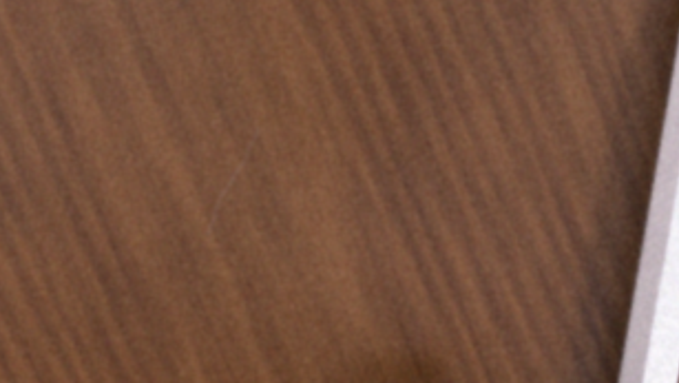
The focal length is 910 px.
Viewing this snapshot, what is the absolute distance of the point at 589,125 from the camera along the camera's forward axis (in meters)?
0.125

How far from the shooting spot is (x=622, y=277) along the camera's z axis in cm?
12.8

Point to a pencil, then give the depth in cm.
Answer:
(671, 251), 12.0 cm

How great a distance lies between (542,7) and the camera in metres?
0.122

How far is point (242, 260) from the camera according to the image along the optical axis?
0.415 ft

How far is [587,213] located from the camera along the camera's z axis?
126mm

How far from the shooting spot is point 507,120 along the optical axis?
0.408 ft

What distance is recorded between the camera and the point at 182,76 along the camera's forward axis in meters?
0.123
